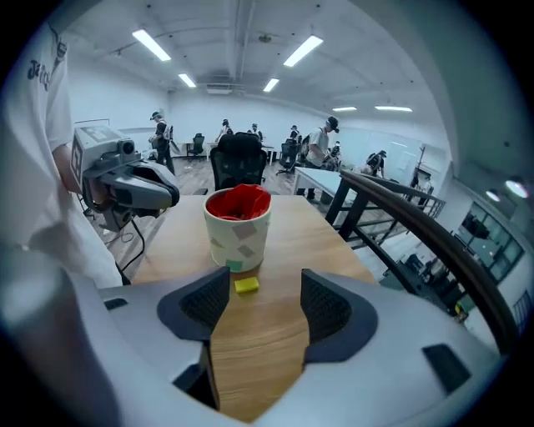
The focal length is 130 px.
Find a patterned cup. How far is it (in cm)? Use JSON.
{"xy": [239, 230], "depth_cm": 26.6}
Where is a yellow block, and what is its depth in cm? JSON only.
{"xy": [246, 285], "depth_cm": 30.9}
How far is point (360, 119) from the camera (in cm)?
380.1
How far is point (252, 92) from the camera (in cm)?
388.6
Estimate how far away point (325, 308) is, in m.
0.06
